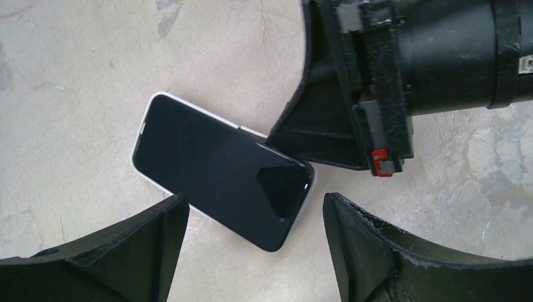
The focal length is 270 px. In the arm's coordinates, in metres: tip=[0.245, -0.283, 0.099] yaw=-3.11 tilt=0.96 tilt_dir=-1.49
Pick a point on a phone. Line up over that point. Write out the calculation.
Phone: pixel (198, 157)
Where the gripper would land: (264, 196)
Error right in the image ≈ -0.052 m
Error up in the image ≈ 0.029 m
Image right, in the arm's axes = (cos(yaw), sin(yaw)) = (cos(-3.11), sin(-3.11)) = (-1.000, -0.032)
Image up, in the arm's axes = (-sin(yaw), cos(yaw)) = (0.032, -1.000)
Move = error right · image right + error up · image up = -0.052 · (-1.000, -0.032) + 0.029 · (0.032, -1.000) = (0.053, -0.027) m
Goal = tip + move = (0.245, -0.283) + (0.053, -0.027) = (0.298, -0.310) m
Length of the move = √(0.053² + (-0.027)²) = 0.059 m
Already lined up (within 0.02 m)? 0.059 ≥ 0.02, so no
